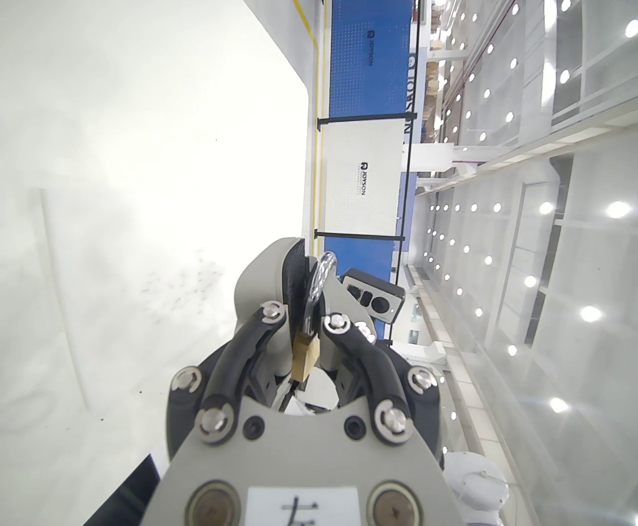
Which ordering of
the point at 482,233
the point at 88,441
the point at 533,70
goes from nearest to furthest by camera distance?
the point at 88,441 < the point at 533,70 < the point at 482,233

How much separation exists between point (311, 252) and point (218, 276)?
110.23 inches

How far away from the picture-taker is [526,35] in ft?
11.778

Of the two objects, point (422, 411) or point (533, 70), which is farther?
point (533, 70)

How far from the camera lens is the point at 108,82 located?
0.591 ft

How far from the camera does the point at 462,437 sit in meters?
4.784

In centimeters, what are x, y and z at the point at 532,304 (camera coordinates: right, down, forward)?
(415.3, 78.4, 425.5)

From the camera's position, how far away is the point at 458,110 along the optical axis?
19.253ft

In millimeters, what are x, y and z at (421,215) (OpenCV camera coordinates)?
(3378, -1426, 7197)

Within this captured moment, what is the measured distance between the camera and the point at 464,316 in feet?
19.935

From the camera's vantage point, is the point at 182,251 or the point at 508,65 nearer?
the point at 182,251

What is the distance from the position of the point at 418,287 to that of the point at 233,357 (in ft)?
26.016

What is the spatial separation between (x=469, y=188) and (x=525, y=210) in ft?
6.378

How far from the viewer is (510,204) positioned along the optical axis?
4.880 m

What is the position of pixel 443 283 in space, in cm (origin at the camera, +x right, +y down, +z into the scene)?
(389.4, 59.5, 690.7)

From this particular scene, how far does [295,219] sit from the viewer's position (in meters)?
0.656

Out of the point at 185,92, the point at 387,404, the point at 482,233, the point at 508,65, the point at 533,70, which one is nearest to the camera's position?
the point at 387,404

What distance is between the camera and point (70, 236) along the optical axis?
174 mm

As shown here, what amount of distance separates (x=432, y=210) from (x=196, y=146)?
25.881ft

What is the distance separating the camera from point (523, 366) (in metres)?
4.242

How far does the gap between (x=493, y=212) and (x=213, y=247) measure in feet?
22.230

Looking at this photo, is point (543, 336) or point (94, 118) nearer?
point (94, 118)

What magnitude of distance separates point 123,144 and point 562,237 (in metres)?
5.636
